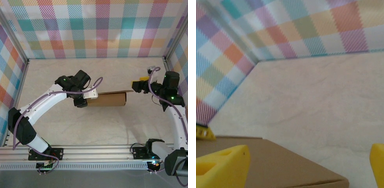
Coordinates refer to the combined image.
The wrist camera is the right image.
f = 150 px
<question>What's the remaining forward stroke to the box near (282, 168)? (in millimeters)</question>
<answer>98 mm in the pointing direction.</answer>
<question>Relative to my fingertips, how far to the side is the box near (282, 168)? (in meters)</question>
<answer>That's 0.042 m to the left.</answer>
